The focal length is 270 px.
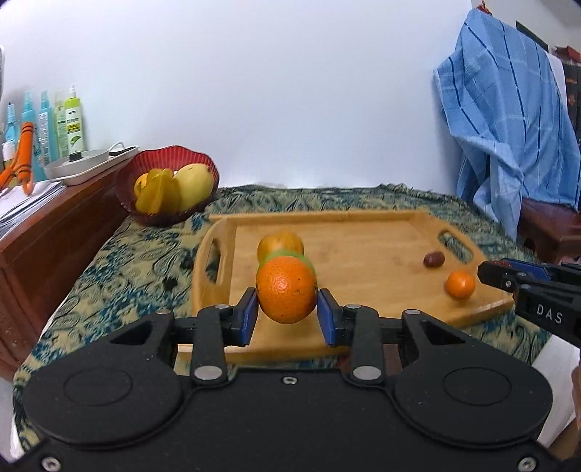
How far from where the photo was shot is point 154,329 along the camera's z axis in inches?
3.13

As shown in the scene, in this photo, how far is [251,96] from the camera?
652 millimetres

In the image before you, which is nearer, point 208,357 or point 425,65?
point 208,357

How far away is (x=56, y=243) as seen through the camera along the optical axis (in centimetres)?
31.9

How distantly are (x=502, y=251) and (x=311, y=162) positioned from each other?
21.31 inches

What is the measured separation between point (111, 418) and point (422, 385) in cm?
7.0

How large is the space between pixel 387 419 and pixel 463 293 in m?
0.29

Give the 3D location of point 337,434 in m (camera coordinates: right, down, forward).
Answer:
(0.010, 0.040, 0.041)

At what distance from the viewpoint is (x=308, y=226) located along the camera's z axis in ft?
1.44

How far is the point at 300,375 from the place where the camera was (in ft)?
0.20

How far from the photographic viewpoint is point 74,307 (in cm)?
26.6

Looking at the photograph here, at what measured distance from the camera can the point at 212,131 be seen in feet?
2.24

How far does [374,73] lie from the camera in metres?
0.65

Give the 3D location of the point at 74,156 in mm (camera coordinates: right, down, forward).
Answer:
(-476, -162, 448)

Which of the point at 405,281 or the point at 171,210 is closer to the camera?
the point at 405,281

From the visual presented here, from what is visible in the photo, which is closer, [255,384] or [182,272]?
[255,384]

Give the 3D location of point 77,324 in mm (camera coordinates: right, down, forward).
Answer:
(-260, 117, 241)

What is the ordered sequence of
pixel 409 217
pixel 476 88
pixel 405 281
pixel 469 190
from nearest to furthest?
1. pixel 405 281
2. pixel 409 217
3. pixel 476 88
4. pixel 469 190

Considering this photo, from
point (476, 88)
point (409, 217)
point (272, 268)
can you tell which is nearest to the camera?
point (272, 268)

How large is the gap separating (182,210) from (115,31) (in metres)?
0.61

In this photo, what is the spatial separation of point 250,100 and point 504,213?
75.6cm

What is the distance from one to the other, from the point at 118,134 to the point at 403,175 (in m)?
0.88

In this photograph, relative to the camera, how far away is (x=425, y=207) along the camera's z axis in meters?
0.58
